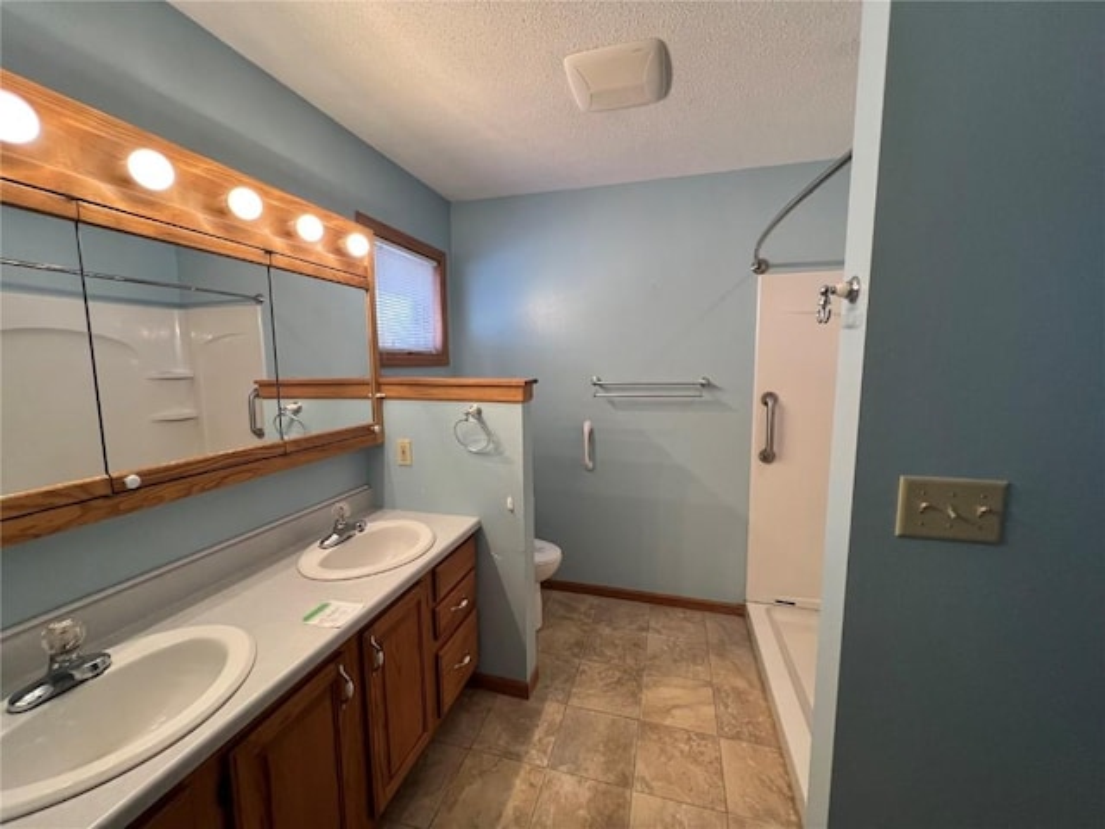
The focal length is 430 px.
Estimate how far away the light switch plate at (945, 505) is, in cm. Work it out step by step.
Edges: (896, 505), (1006, 512)
Real size ≈ 21.2 cm
Size in pixels = √((1006 − 896)² + (512 − 505)²) = 110 px
Depth = focal length × real size ÷ size in pixels = 430 × 21.2 ÷ 110 = 82.9 cm
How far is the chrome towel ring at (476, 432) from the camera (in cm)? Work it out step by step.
Edges: (469, 405), (489, 453)
Real size ≈ 22.4 cm
Size in pixels = √((489 − 469)² + (453 − 405)²) = 52 px
Depth = focal length × real size ÷ size in pixels = 430 × 22.4 ÷ 52 = 185.2 cm
